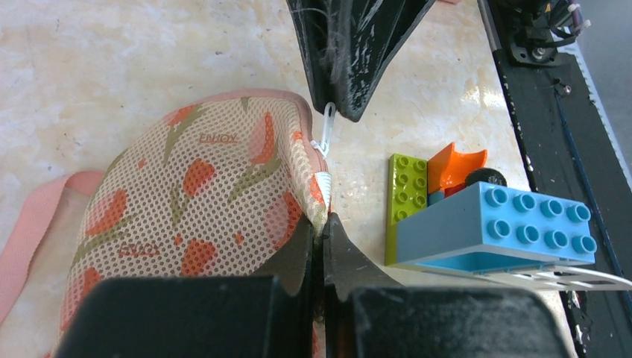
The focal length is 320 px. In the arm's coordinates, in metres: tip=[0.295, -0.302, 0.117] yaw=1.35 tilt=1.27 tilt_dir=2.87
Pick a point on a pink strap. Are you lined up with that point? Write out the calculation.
Pink strap: at (38, 208)
Where the gripper would land if lowered straight down: (321, 220)
Gap right in the picture ~ -0.177 m
Gap up in the picture ~ 0.024 m
Picture right, in the arm's axes = (cos(yaw), sin(yaw)) = (cos(1.35), sin(1.35)) = (0.219, 0.976)
Picture up, in the arm's axes = (-sin(yaw), cos(yaw)) = (-0.976, 0.219)
Move = gap right * picture right + gap up * picture up = -0.177 * (0.219, 0.976) + 0.024 * (-0.976, 0.219) = (-0.062, -0.167) m
Target = tip + move = (0.295, -0.302) + (-0.062, -0.167) = (0.233, -0.469) m
Length of the move = sqrt((-0.062)**2 + (-0.167)**2) = 0.178 m
Lined up (within 0.02 m)? 0.178 >= 0.02, so no
